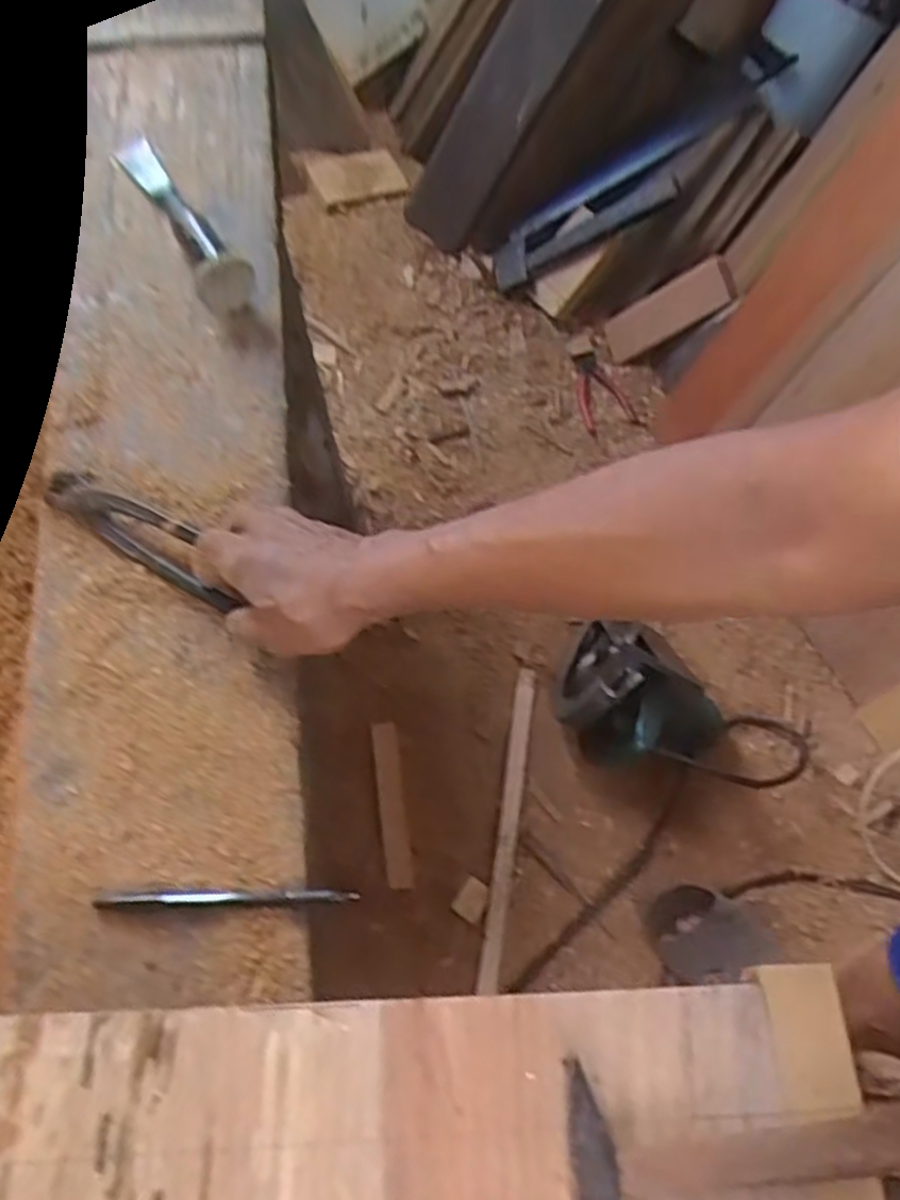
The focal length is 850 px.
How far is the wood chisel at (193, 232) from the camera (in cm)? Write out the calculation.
Edges: (136, 137), (243, 311)
Real size ≈ 17.3 cm
Apparent size = √((243 − 136)² + (311 − 137)²) = 204 px
Depth = focal length × real size ÷ apparent size = 850 × 17.3 ÷ 204 = 72.1 cm
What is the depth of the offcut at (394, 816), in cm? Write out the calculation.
Edges: (382, 722), (402, 891)
Real size ≈ 23.0 cm
Apparent size = √((402 − 382)² + (891 − 722)²) = 170 px
Depth = focal length × real size ÷ apparent size = 850 × 23.0 ÷ 170 = 115.0 cm
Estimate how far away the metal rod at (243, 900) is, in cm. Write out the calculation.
Edges: (93, 900), (360, 896)
Real size ≈ 15.7 cm
Apparent size = √((360 − 93)² + (900 − 896)²) = 267 px
Depth = focal length × real size ÷ apparent size = 850 × 15.7 ÷ 267 = 50.0 cm
